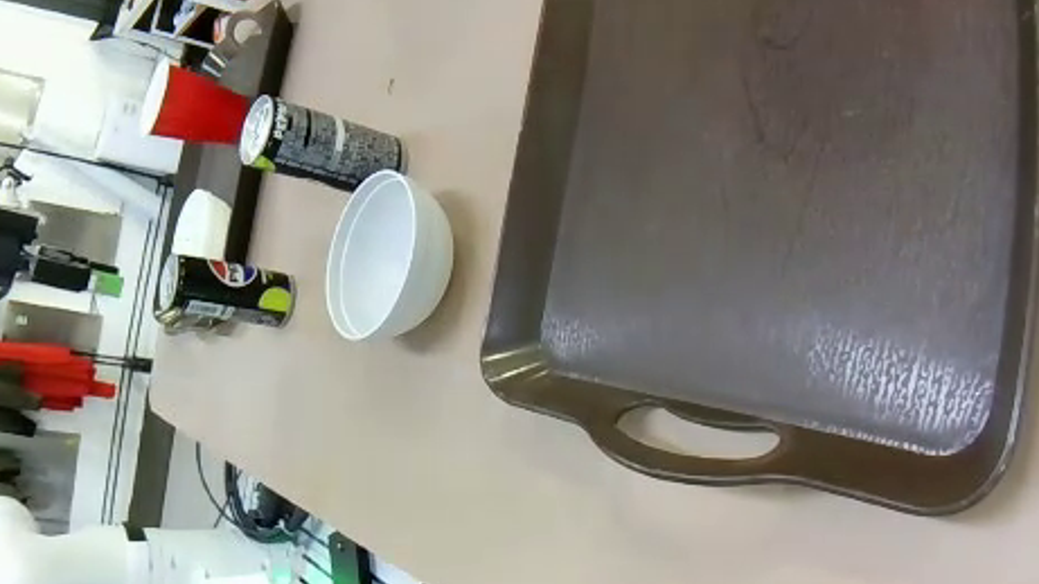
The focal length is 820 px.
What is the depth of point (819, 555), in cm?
29.0
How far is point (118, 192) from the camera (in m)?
3.86
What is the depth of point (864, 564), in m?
0.27
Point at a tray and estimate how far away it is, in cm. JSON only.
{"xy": [769, 226], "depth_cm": 32.2}
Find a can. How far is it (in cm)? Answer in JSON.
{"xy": [294, 140], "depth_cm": 54.4}
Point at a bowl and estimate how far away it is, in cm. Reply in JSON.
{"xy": [379, 237], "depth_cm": 57.2}
